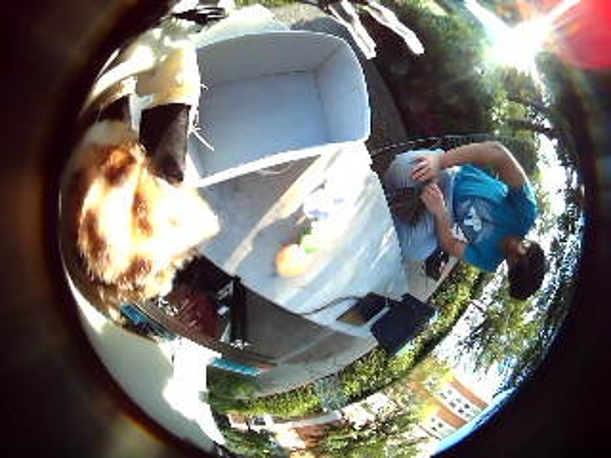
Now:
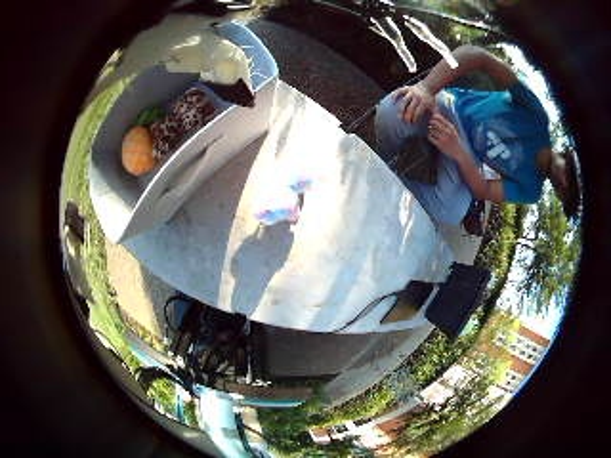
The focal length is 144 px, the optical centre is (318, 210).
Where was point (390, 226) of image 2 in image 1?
[372, 245]
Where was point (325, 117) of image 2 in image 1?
[365, 157]
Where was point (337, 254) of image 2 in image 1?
[331, 252]
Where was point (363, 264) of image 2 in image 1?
[344, 265]
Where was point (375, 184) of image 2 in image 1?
[375, 213]
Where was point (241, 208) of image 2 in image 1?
[285, 196]
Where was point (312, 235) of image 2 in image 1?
[323, 233]
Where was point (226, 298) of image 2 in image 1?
[235, 261]
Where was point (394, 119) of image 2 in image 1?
[405, 173]
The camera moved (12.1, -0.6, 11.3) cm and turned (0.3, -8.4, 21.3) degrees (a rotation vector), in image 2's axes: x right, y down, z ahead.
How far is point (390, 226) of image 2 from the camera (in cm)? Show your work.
Same point in image 1: (372, 245)
Lens distortion: small
With the camera's turn undone = (372, 245) rotated by (-0.3, 8.4, -21.3) degrees = (407, 221)
Shift in x = 407 - 390 = 17 px
Pixels from centre = 407 - 318 = 89 px
Depth = (focal length · move right - pixels from centre · move ahead) / shift = (144 · 12.1 - 89 · 11.3) / 17 = (1742.4 - 1005.7) / 17 = 736.7 / 17 = 43.3 cm
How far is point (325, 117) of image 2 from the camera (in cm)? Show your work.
Same point in image 1: (365, 157)
Lens distortion: too large to triangulate
Estimated depth ≈ 31.2 cm
